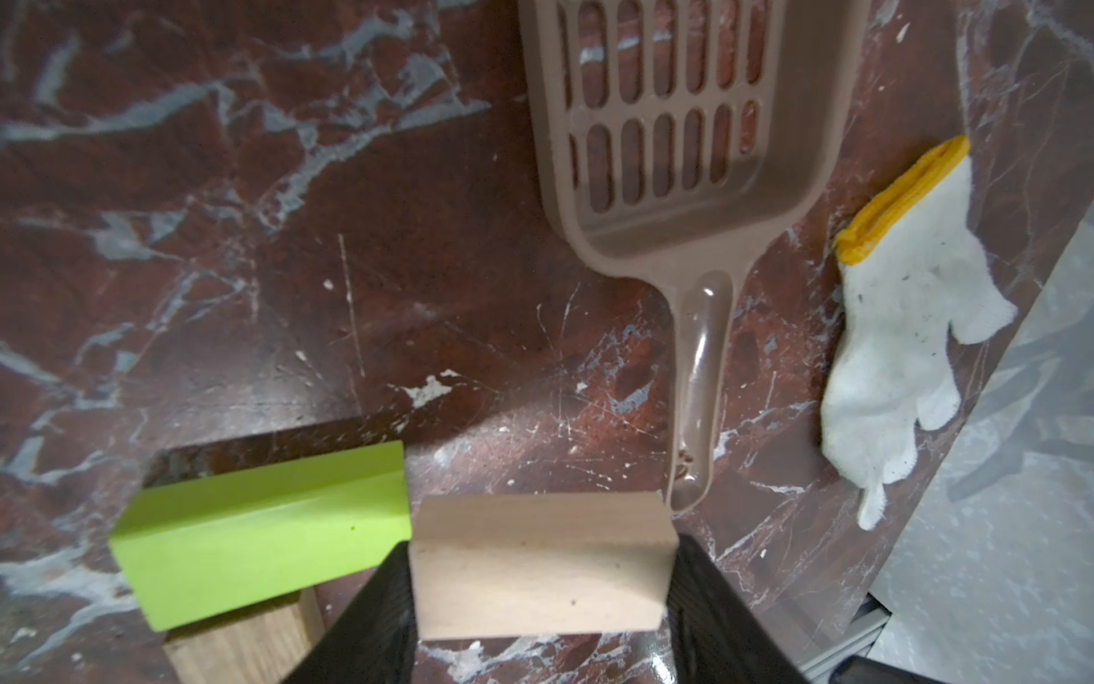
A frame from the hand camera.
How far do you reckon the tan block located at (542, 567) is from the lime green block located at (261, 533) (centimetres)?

6.9

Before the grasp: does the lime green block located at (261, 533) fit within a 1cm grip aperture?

Nope.

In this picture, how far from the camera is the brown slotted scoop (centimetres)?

11.0

